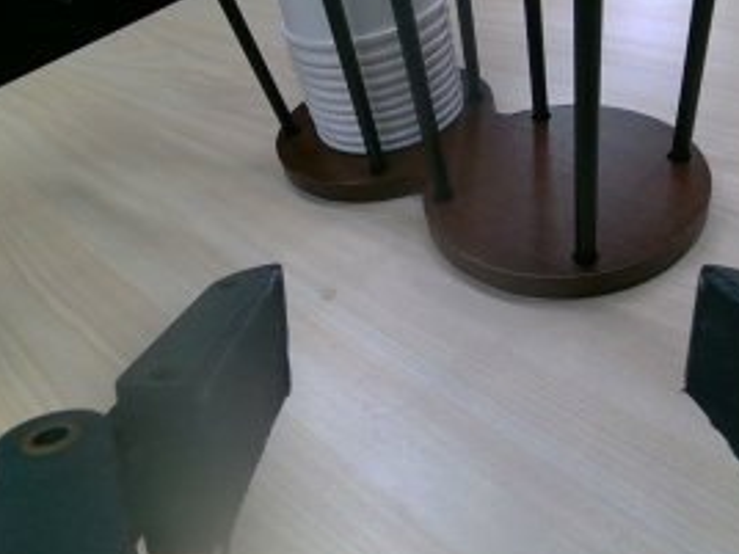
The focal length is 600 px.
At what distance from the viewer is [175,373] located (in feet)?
0.231

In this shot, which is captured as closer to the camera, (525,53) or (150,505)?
(150,505)

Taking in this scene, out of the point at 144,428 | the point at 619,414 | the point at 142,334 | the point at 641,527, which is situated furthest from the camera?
the point at 142,334

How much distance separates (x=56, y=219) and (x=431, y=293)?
0.211 meters

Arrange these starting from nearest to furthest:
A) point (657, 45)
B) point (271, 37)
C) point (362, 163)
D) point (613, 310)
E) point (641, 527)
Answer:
point (641, 527), point (613, 310), point (362, 163), point (657, 45), point (271, 37)

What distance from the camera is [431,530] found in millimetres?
154

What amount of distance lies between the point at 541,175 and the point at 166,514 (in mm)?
191

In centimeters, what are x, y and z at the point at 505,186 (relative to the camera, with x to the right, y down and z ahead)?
(5.3, -3.5, 22.8)

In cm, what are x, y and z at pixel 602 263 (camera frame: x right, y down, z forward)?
(7.6, -0.4, 18.8)

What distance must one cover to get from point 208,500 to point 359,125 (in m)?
0.191

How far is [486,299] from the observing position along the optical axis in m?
0.205

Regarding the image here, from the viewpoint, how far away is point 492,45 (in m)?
0.343

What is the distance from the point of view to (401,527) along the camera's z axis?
6.15 inches

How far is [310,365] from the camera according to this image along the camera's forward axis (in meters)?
0.204

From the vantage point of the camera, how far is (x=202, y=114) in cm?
36.7

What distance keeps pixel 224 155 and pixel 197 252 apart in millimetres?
77

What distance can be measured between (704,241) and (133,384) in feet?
0.631

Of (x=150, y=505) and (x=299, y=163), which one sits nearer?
(x=150, y=505)

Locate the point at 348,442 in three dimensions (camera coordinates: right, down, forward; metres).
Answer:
(-0.005, 0.049, 0.179)

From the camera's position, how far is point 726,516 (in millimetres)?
135

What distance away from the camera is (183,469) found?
7.1cm

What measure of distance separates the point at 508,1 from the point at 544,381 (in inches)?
11.84

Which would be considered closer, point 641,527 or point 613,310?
point 641,527
